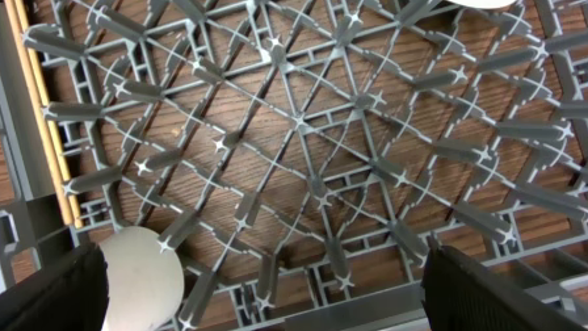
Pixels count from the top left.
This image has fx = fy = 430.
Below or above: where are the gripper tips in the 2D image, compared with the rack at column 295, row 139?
below
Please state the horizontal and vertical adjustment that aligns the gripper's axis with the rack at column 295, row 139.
right 0.024 meters, down 0.099 meters
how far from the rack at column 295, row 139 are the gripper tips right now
0.264 meters
